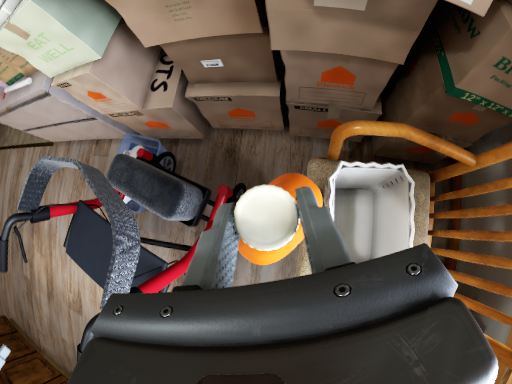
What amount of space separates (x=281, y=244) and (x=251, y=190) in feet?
0.117

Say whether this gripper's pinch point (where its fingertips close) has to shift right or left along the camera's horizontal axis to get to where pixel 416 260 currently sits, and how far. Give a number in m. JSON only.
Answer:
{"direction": "right", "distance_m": 0.037}

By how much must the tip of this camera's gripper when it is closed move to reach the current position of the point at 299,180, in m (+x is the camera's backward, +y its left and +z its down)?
(-0.052, -0.031, -0.021)

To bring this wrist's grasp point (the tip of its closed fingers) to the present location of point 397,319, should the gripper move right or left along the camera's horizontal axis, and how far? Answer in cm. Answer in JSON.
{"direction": "right", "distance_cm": 2.4}

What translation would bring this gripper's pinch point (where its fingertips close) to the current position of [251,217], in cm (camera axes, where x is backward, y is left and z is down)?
(1.6, 1.0, 0.4)

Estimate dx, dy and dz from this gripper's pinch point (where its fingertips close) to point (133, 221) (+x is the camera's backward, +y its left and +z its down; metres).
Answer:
(-0.306, 0.270, 0.053)

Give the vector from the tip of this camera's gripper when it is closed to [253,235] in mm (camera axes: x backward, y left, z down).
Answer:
(18, 8, 14)

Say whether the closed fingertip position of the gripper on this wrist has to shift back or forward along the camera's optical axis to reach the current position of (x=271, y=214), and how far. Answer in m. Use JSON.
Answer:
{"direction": "back", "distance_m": 0.018}

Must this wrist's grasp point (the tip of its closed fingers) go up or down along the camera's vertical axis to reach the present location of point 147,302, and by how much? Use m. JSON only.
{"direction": "down", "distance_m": 0.025}

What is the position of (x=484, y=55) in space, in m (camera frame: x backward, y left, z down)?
(-0.245, -0.441, -0.263)

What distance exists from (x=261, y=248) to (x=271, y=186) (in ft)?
0.119

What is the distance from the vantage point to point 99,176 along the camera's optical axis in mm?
478

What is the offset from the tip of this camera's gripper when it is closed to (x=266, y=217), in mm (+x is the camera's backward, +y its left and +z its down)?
(18, 1, 4)

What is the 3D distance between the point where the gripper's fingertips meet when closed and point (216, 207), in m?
0.705

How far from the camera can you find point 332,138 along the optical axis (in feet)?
1.806

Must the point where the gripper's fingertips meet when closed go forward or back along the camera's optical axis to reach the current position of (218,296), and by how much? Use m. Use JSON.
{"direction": "back", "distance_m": 0.089}

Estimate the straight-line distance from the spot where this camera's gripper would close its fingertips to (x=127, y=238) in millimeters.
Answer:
383

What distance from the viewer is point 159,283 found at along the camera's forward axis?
54.9 cm

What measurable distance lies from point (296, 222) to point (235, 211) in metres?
0.036

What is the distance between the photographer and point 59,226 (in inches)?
54.65
